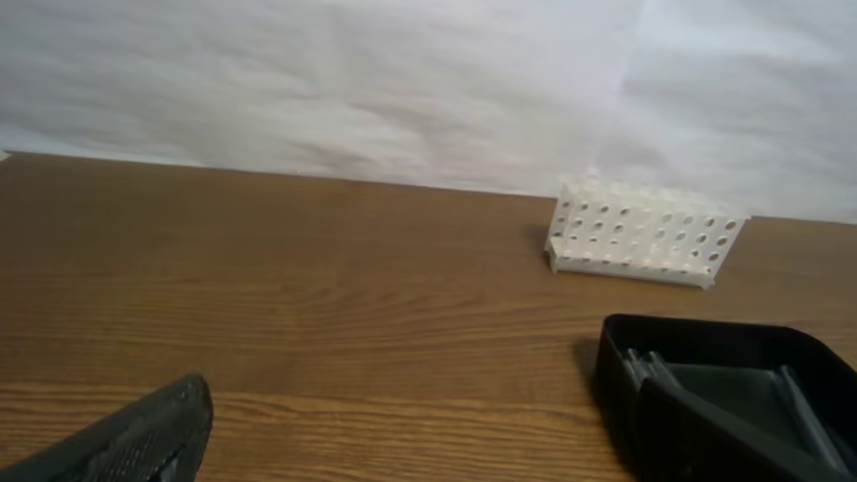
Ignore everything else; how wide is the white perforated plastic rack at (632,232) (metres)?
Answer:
About 0.10 metres across.
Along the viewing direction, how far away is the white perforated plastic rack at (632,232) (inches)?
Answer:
Roughly 19 inches.
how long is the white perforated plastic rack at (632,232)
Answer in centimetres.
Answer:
19 centimetres.
